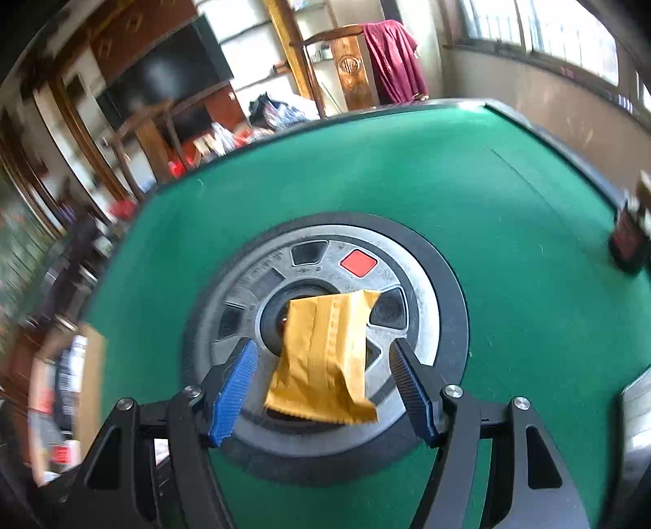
Point to the gold foil packet.

(325, 354)

Locate a round silver panel and estimate the distance from the camera (centimeters).

(414, 293), 17 cm

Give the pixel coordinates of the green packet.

The camera can't see the green packet from here.

